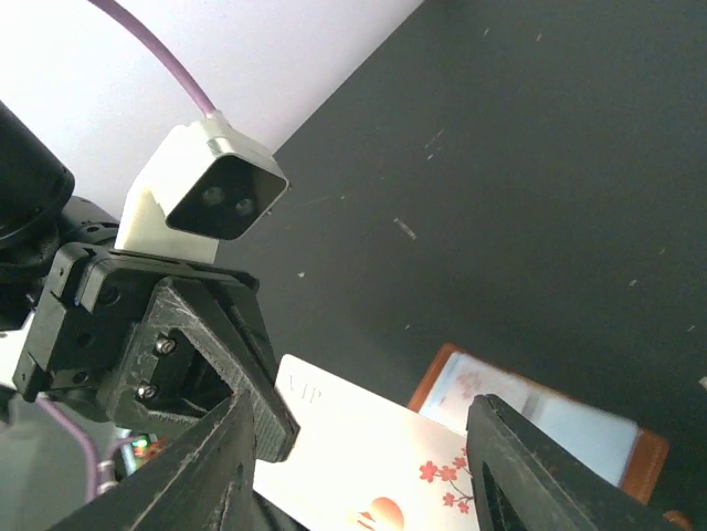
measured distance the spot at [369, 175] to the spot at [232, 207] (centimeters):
37.1
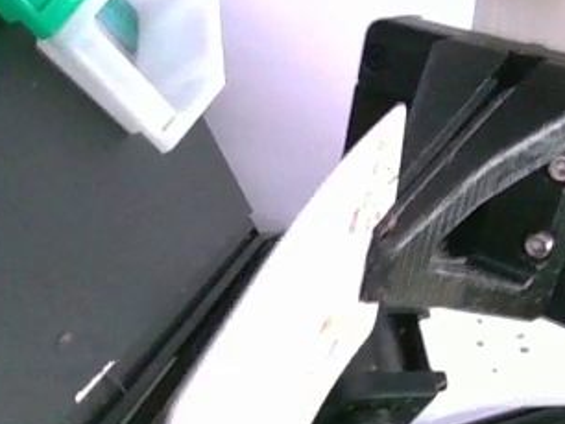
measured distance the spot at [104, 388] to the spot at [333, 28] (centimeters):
43.5
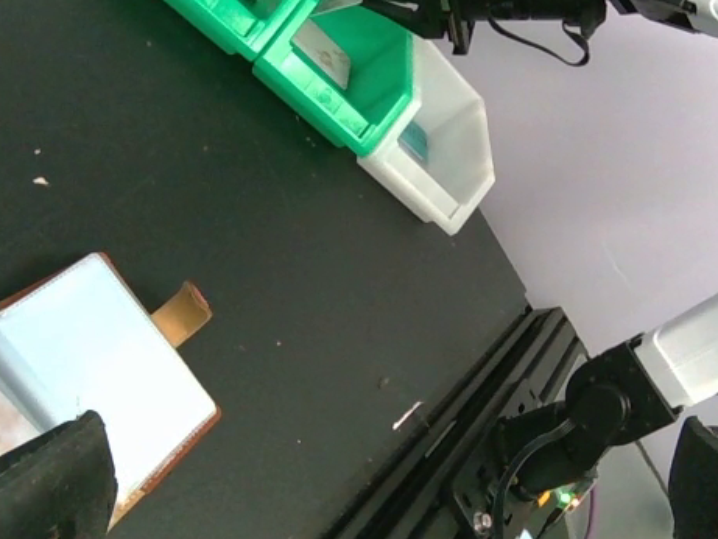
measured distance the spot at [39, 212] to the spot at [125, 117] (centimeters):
9.4
